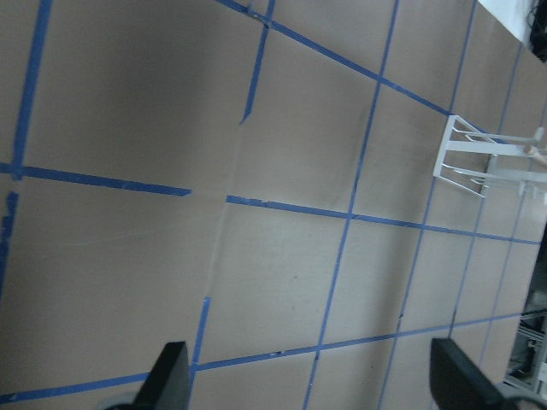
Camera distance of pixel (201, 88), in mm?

around 481 mm

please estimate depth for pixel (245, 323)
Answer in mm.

around 587 mm

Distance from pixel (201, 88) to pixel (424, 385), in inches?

around 34.6 in

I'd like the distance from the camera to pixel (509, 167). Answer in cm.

around 101.4 cm

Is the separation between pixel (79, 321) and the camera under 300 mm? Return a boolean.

false

